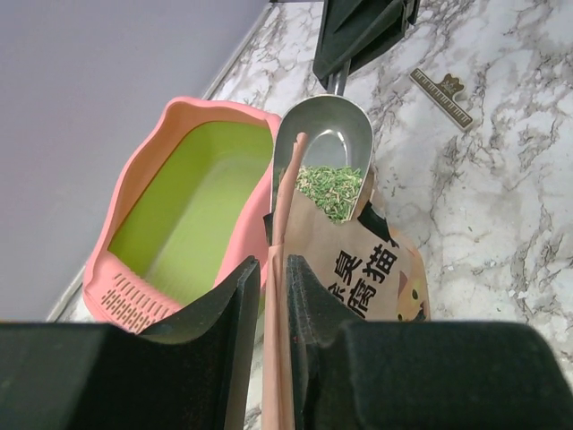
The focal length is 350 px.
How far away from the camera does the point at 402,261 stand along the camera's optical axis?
29.3 cm

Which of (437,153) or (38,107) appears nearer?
(437,153)

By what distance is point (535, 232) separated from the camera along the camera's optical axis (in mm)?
408

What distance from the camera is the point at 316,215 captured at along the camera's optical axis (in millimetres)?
232

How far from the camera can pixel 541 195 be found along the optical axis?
0.424m

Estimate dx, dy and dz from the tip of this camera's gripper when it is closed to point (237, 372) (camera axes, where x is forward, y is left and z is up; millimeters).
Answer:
(-66, 5, -18)

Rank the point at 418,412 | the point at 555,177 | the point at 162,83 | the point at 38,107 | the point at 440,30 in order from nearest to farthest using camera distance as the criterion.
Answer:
the point at 418,412
the point at 555,177
the point at 38,107
the point at 440,30
the point at 162,83

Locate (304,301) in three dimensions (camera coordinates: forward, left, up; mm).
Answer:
(93, -4, -22)

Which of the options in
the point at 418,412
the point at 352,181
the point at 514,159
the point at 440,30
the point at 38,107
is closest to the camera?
the point at 418,412

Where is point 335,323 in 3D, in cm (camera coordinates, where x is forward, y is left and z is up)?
(7.8, -1.0, -2.3)

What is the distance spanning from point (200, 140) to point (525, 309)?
52.5 centimetres

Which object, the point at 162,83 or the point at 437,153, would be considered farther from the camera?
the point at 162,83

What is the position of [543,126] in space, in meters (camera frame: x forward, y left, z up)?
(0.461, -0.337, 0.124)

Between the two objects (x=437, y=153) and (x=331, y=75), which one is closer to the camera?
(x=331, y=75)

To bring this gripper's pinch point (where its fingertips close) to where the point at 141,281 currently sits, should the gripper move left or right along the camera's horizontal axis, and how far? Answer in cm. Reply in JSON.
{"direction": "left", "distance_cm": 19.9}

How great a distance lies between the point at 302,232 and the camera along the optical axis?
0.218m

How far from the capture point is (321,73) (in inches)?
11.17

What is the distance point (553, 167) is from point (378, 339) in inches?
20.44

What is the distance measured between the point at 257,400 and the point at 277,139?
0.328 meters

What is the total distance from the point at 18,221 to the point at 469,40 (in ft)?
2.587

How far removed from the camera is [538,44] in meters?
0.520

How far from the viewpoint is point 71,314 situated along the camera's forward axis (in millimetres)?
621

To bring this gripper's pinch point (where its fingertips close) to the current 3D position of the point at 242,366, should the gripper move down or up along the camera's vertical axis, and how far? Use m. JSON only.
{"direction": "down", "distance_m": 0.020}

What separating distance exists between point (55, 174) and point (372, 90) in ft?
1.813

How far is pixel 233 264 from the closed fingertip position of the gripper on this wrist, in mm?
248

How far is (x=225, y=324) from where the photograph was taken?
7.7 centimetres

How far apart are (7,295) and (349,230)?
61.4cm
